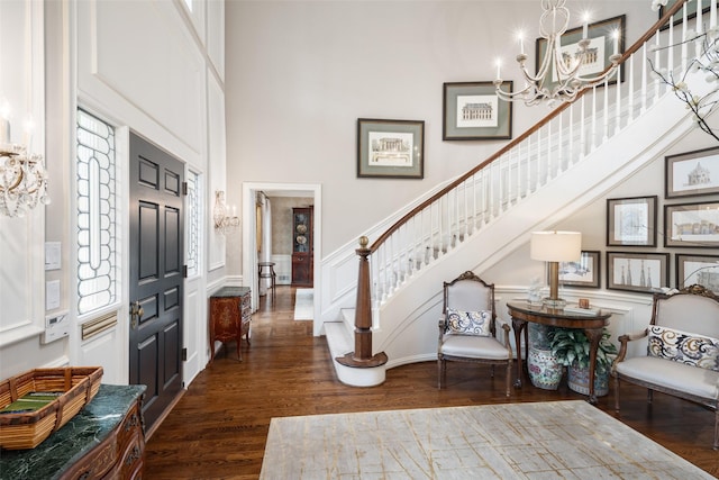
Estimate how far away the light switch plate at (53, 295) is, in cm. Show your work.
Edge pixels: (52, 280), (52, 309)
Actual size ≈ 13.6 cm
Size in pixels = 309 − 280 = 29 px
Focal length ≈ 340 px
Depth = focal length × actual size / size in pixels = 340 × 13.6 / 29 = 159.4 cm
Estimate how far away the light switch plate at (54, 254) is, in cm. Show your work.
Edge pixels: (52, 241), (53, 270)
Actual size ≈ 13.1 cm
Size in pixels = √((53 − 52)² + (270 − 241)²) = 29 px
Depth = focal length × actual size / size in pixels = 340 × 13.1 / 29 = 153.6 cm
